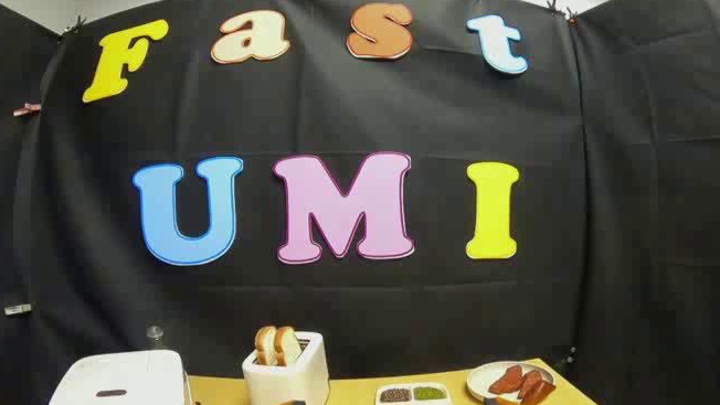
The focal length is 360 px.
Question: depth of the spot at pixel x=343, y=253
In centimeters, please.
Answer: 90.4 cm.

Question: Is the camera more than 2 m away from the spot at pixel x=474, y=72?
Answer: No.

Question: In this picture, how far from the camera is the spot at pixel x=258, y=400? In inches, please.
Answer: 21.1 in.

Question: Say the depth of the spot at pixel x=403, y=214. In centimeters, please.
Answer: 93.5 cm.

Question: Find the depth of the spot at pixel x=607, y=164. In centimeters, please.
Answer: 98.1 cm.

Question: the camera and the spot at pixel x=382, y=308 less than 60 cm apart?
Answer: No.

